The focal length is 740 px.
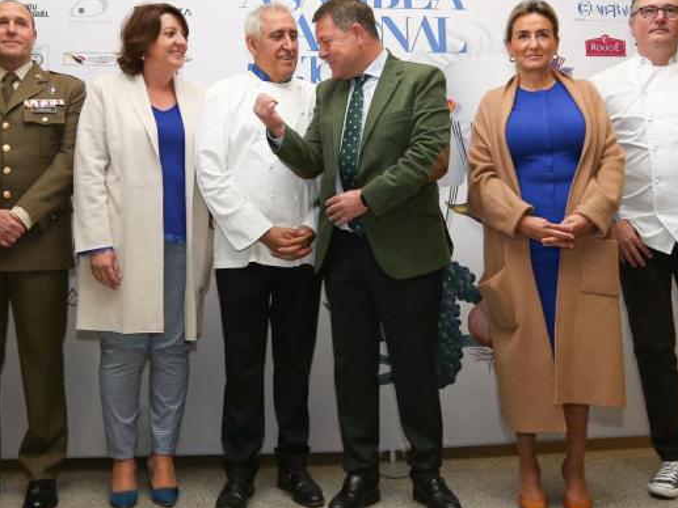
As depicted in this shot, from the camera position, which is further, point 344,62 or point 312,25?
point 312,25

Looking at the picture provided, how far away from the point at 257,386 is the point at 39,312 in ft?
2.62

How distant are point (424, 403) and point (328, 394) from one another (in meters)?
0.87

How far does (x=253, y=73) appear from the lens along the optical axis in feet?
8.44

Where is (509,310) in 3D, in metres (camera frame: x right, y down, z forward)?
(0.54, 0.18, 2.36)

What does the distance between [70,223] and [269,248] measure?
2.57ft

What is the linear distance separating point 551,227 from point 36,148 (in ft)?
5.76

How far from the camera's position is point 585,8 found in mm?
3231

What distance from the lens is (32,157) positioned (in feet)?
8.41

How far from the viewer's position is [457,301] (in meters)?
3.24

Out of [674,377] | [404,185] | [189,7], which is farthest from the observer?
[189,7]

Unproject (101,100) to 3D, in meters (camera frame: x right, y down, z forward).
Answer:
(-0.81, -0.53, 2.52)

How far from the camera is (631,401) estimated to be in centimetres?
324

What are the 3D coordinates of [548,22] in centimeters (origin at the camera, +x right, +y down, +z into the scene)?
(69, -77, 238)

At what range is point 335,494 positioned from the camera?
267 cm

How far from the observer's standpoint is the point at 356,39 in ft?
7.60

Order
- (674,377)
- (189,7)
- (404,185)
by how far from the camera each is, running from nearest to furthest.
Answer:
(404,185) < (674,377) < (189,7)

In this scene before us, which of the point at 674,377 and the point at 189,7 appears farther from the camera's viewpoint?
the point at 189,7

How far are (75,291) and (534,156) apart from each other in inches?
78.0

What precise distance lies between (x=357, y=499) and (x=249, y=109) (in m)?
1.33

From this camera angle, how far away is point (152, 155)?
8.24 ft

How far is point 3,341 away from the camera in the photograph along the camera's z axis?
2.67m

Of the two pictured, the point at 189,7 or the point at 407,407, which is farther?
the point at 189,7
